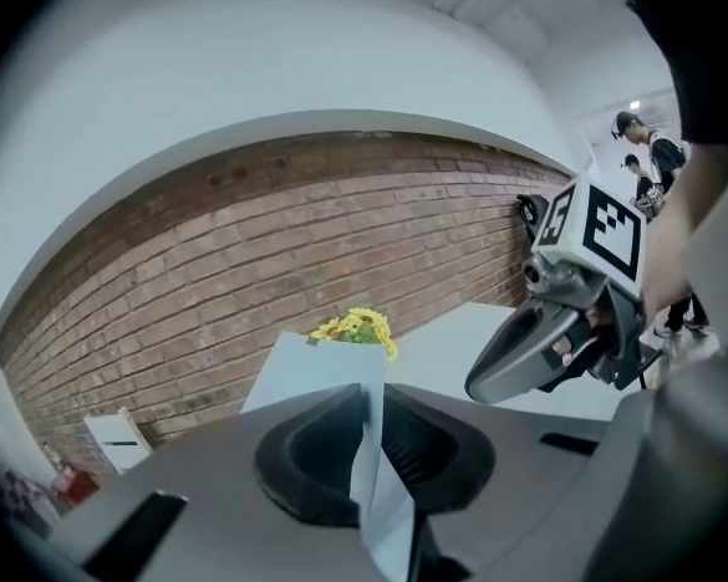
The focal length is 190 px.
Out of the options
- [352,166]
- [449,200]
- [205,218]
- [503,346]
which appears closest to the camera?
[503,346]

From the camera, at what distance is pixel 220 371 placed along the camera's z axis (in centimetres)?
43.3

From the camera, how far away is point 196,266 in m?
0.403

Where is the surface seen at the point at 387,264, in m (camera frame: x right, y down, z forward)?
(0.074, -0.084, 0.581)

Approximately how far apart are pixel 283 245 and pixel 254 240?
0.078 metres

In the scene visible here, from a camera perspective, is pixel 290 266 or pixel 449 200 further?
pixel 449 200

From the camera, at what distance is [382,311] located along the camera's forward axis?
1.913 feet

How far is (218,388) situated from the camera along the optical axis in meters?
0.430

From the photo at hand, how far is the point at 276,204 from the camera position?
463mm

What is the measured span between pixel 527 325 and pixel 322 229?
50.1 cm

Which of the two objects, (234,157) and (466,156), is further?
(466,156)

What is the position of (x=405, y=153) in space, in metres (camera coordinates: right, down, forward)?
(0.145, -0.497, 0.580)

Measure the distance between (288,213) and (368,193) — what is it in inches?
9.91

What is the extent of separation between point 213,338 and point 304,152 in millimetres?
592

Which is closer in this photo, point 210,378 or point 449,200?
point 210,378

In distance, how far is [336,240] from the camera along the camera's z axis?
1.720 feet

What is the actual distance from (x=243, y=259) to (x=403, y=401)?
51.4 centimetres

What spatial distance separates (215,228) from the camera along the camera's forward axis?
414 mm

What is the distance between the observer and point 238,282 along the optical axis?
44.4 centimetres

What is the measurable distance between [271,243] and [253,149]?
293mm

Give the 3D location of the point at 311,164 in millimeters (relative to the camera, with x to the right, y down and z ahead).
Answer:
(-155, -373, 484)

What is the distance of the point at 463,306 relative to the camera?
0.680m

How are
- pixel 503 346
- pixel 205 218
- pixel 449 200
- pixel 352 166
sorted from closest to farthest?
pixel 503 346
pixel 205 218
pixel 352 166
pixel 449 200
